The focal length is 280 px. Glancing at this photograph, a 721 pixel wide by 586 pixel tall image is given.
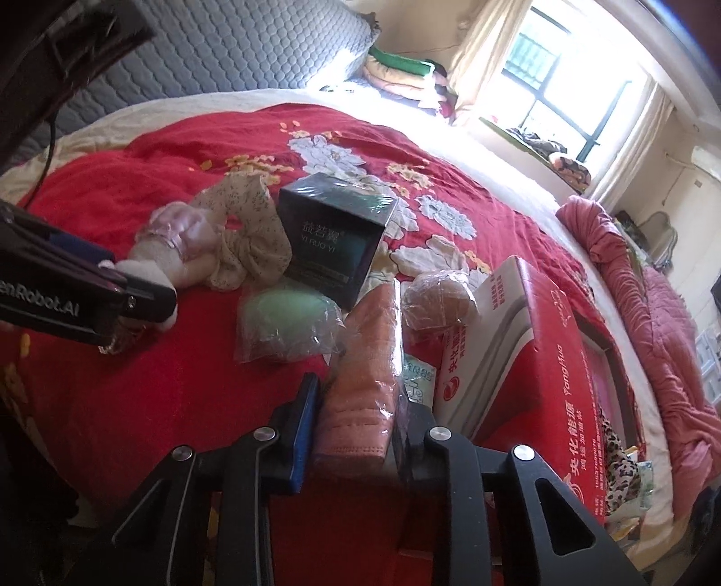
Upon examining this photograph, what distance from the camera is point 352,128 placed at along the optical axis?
0.509 metres

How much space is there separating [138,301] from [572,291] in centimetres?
54.6

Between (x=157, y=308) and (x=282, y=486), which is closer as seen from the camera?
(x=282, y=486)

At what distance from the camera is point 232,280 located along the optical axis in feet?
0.572

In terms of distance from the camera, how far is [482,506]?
4.7cm

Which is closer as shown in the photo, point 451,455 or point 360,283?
point 451,455

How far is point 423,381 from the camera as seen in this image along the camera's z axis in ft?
0.487

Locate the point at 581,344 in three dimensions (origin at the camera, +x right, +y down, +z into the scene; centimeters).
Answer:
(14.0, 2.2, 12.9)

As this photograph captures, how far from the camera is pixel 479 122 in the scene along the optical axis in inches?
82.44

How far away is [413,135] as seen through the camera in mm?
747

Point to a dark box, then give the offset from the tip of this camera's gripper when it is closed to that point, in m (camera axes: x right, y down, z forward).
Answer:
(336, 235), offset (-0.013, -0.083, 0.043)

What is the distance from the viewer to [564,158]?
6.403ft

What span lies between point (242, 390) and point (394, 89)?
1.918 meters

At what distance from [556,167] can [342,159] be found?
114.57 inches

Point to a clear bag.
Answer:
(440,298)

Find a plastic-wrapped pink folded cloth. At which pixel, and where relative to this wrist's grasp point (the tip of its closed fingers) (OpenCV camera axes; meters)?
(367,374), offset (0.004, -0.012, -0.028)

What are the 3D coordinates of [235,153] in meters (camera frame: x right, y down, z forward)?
(-0.154, -0.199, 0.295)

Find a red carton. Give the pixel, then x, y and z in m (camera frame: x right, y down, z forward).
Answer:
(541,361), at (0.082, 0.023, 0.102)

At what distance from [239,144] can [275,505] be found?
0.402 m

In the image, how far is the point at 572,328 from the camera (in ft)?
0.441
